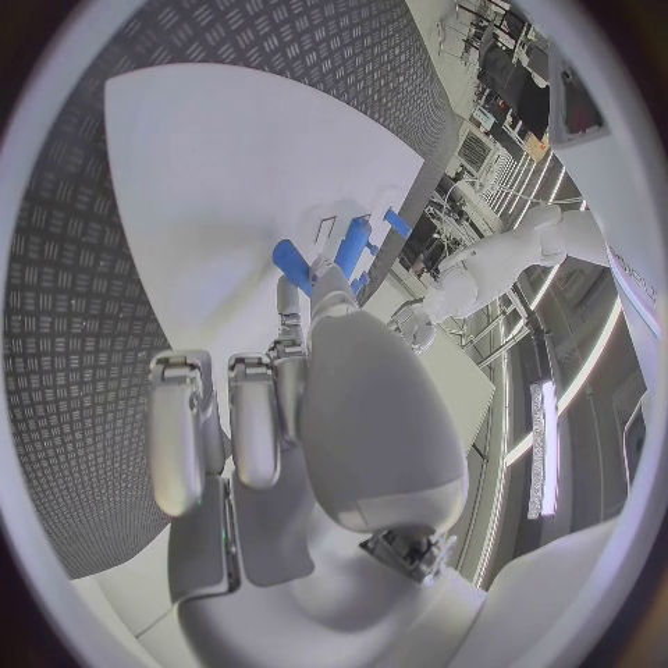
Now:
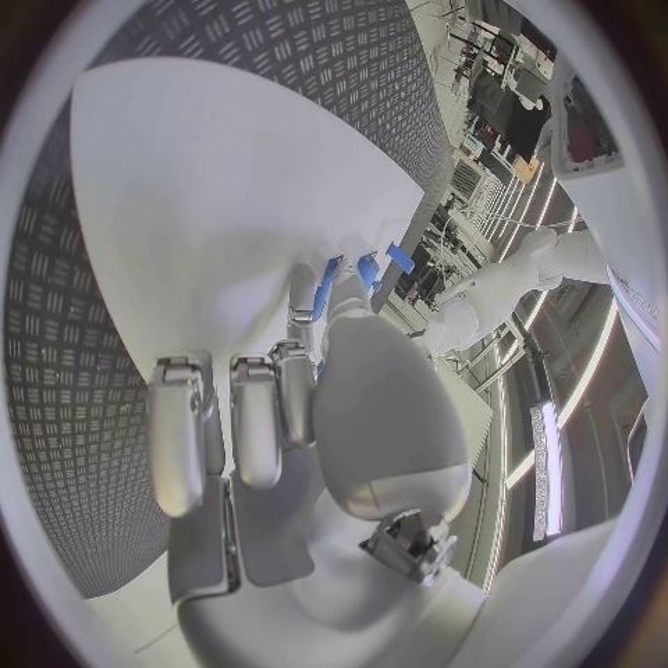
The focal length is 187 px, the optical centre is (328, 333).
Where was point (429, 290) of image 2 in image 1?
[435, 262]
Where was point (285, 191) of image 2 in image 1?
[278, 160]
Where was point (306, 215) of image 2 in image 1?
[299, 179]
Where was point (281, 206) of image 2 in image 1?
[275, 173]
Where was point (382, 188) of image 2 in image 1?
[374, 155]
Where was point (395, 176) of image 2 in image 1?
[389, 143]
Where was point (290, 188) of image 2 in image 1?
[282, 157]
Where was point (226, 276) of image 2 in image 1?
[229, 233]
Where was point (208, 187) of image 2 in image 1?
[213, 160]
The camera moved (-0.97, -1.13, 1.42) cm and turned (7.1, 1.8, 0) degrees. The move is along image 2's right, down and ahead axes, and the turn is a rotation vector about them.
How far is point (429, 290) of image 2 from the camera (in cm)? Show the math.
Match in image 1: (435, 262)
Lens distortion: too large to triangulate
Estimated depth ≈ 178.7 cm
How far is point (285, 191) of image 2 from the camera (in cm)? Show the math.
Match in image 1: (278, 160)
Lens distortion: too large to triangulate
Estimated depth ≈ 7.5 cm
